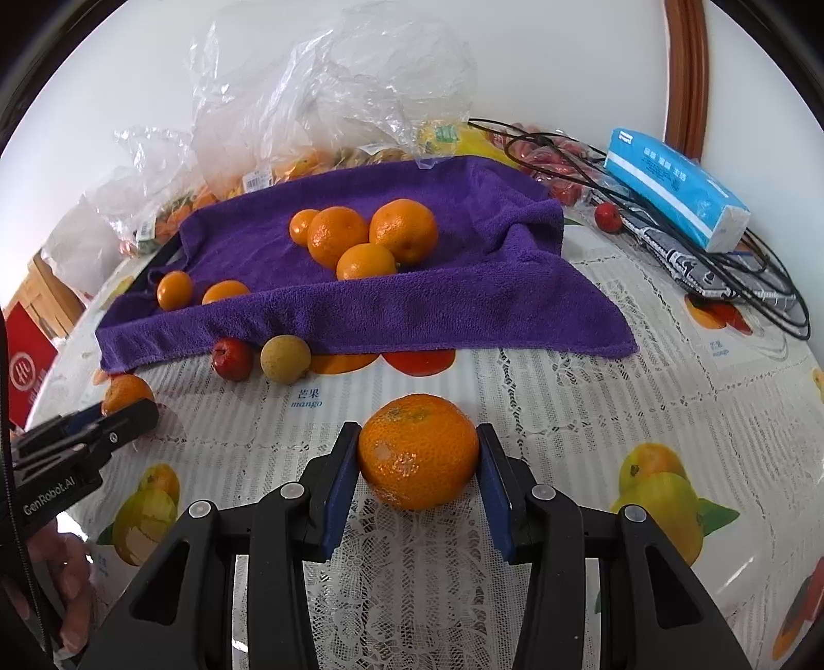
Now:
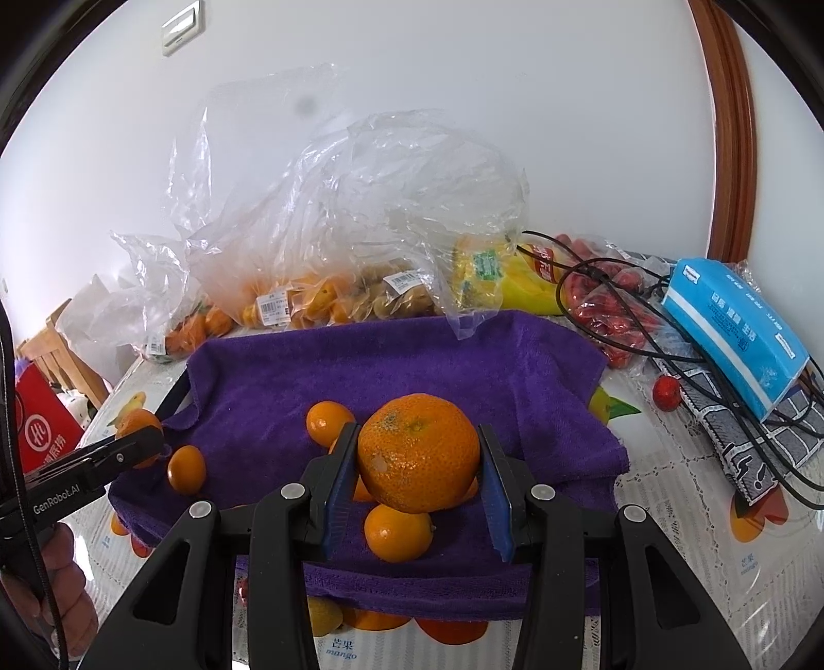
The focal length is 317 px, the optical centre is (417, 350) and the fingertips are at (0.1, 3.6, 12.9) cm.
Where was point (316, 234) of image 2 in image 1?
[301, 111]
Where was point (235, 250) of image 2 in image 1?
[231, 127]
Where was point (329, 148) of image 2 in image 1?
[318, 38]
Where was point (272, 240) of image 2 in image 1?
[263, 117]
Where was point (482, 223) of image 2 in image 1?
[439, 91]
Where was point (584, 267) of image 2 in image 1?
[531, 137]
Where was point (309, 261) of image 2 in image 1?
[293, 138]
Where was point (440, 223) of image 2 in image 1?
[407, 95]
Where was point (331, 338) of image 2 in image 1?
[312, 184]
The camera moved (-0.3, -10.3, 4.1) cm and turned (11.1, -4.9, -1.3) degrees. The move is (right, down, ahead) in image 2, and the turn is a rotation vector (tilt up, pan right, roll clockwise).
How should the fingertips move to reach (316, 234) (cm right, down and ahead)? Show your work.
Match in image 1: (301, 111)
Lens distortion: too large to triangulate
Estimated depth ≈ 26.7 cm
Right of the camera ≈ -9.3 cm
Down from the camera ≈ -10.7 cm
Offset = (right, down, depth) − fingertips = (-9.3, -10.7, 26.7) − (0.1, 3.6, 12.9) = (-9.4, -14.3, 13.8) cm
Between the fingers? no
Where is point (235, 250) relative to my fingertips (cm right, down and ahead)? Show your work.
Match in image 1: (231, 127)
Lens distortion: too large to triangulate
Estimated depth ≈ 25.8 cm
Right of the camera ≈ -17.6 cm
Down from the camera ≈ -9.6 cm
Offset = (right, down, depth) − fingertips = (-17.6, -9.6, 25.8) − (0.1, 3.6, 12.9) = (-17.7, -13.2, 12.9) cm
Between the fingers? no
